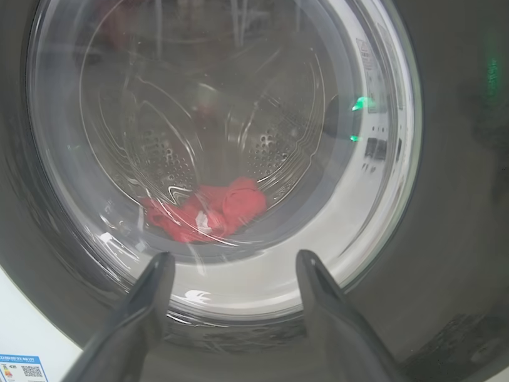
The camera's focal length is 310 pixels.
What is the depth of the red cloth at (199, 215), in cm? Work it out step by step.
True size ~ 14.4 cm
Edges: (157, 225), (265, 200)
Size in the image = sqrt((265 - 157)**2 + (225 - 200)**2) = 111 px
Depth = focal length * true size / size in the image = 310 * 14.4 / 111 = 40.2 cm
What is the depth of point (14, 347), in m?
0.42
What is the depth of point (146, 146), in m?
0.36
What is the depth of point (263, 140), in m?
0.36
